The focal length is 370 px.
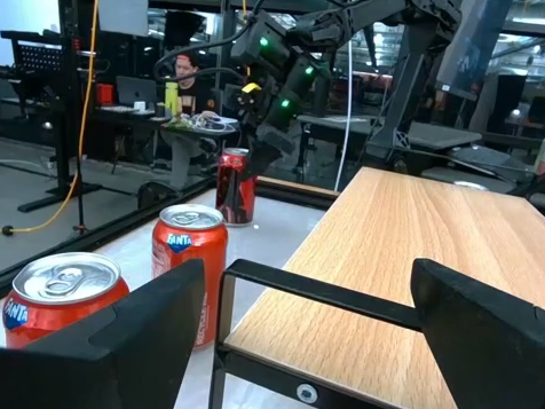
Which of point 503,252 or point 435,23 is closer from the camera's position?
point 503,252

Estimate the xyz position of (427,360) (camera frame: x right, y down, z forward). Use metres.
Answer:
(0.060, 0.060, 0.142)

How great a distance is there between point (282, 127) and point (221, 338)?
43.3cm

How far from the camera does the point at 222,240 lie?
309 millimetres

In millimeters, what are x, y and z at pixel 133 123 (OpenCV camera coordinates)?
(-901, -526, 2400)

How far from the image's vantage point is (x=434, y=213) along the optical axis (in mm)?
326

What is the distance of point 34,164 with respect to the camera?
337.1cm

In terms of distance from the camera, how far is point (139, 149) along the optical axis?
12.916 feet

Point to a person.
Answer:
(183, 78)

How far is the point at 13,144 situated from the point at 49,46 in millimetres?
2186

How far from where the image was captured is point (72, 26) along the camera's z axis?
85.23 inches

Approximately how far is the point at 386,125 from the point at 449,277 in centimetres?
63.5

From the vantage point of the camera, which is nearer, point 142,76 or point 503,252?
point 503,252

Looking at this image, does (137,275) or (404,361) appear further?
(137,275)

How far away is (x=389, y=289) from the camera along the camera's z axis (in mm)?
198

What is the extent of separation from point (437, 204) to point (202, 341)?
10.09 inches

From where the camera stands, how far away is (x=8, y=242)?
217.3 centimetres

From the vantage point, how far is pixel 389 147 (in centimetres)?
67.6
